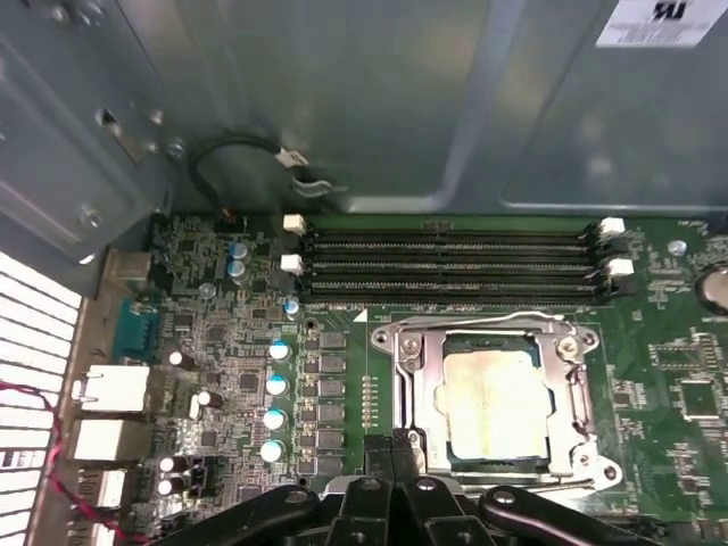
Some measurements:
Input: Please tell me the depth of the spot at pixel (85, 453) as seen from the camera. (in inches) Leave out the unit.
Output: 6.3
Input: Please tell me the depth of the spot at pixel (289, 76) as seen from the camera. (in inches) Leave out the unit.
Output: 5.9
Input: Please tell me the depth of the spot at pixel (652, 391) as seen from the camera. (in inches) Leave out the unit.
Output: 7.7
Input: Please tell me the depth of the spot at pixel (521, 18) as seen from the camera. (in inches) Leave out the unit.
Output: 4.9
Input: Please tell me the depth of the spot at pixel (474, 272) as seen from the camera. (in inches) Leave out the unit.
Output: 8.4
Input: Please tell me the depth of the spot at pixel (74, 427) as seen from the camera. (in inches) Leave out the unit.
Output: 6.4
